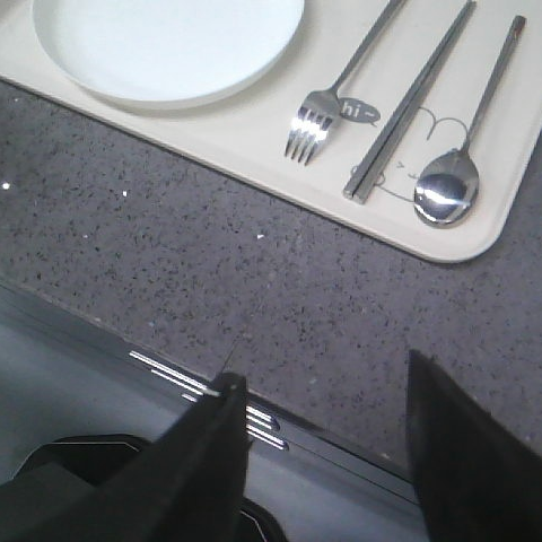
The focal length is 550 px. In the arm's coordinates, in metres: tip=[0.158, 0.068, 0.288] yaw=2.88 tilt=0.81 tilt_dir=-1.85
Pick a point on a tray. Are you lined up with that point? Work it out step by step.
Tray: pixel (236, 136)
Going straight down, the gripper lands at: (322, 518)
Offset right in the image ≈ -0.054 m
Offset up in the image ≈ 0.206 m
Image right, in the arm's axes = (cos(yaw), sin(yaw)) = (cos(2.88), sin(2.88)) = (-0.966, 0.259)
Image up, in the arm's axes = (-sin(yaw), cos(yaw)) = (-0.259, -0.966)
Move = offset right × image right + offset up × image up = -0.054 × (-0.966, 0.259) + 0.206 × (-0.259, -0.966) = (-0.001, -0.213) m
New position = tip + move = (0.158, 0.068) + (-0.001, -0.213) = (0.157, -0.145) m
Distance to move = √((-0.001)² + (-0.213)²) = 0.213 m
Lined up (within 0.02 m)? 0.213 ≥ 0.02, so no
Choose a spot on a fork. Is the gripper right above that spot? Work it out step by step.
Fork: pixel (318, 112)
Going straight down, the gripper lands at: (322, 518)
Offset right in the image ≈ -0.002 m
Offset up in the image ≈ 0.215 m
Image right, in the arm's axes = (cos(yaw), sin(yaw)) = (cos(2.88), sin(2.88)) = (-0.966, 0.259)
Image up, in the arm's axes = (-sin(yaw), cos(yaw)) = (-0.259, -0.966)
Move = offset right × image right + offset up × image up = -0.002 × (-0.966, 0.259) + 0.215 × (-0.259, -0.966) = (-0.054, -0.208) m
New position = tip + move = (0.158, 0.068) + (-0.054, -0.208) = (0.104, -0.140) m
Distance to move = √((-0.054)² + (-0.208)²) = 0.215 m
Lined up (within 0.02 m)? 0.215 ≥ 0.02, so no
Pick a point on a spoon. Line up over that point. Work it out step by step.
Spoon: pixel (447, 186)
Going straight down, the gripper lands at: (322, 518)
Offset right in the image ≈ 0.075 m
Offset up in the image ≈ 0.161 m
Image right, in the arm's axes = (cos(yaw), sin(yaw)) = (cos(2.88), sin(2.88)) = (-0.966, 0.259)
Image up, in the arm's axes = (-sin(yaw), cos(yaw)) = (-0.259, -0.966)
Move = offset right × image right + offset up × image up = 0.075 × (-0.966, 0.259) + 0.161 × (-0.259, -0.966) = (-0.114, -0.136) m
New position = tip + move = (0.158, 0.068) + (-0.114, -0.136) = (0.044, -0.068) m
Distance to move = √((-0.114)² + (-0.136)²) = 0.177 m
Lined up to begin with (within 0.02 m)? 0.177 ≥ 0.02, so no
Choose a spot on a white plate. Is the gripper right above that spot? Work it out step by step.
White plate: pixel (143, 53)
Going straight down, the gripper lands at: (322, 518)
Offset right in the image ≈ -0.120 m
Offset up in the image ≈ 0.272 m
Image right, in the arm's axes = (cos(yaw), sin(yaw)) = (cos(2.88), sin(2.88)) = (-0.966, 0.259)
Image up, in the arm's axes = (-sin(yaw), cos(yaw)) = (-0.259, -0.966)
Move = offset right × image right + offset up × image up = -0.120 × (-0.966, 0.259) + 0.272 × (-0.259, -0.966) = (0.045, -0.294) m
New position = tip + move = (0.158, 0.068) + (0.045, -0.294) = (0.203, -0.226) m
Distance to move = √(0.045² + (-0.294)²) = 0.297 m
Lined up (within 0.02 m)? 0.297 ≥ 0.02, so no
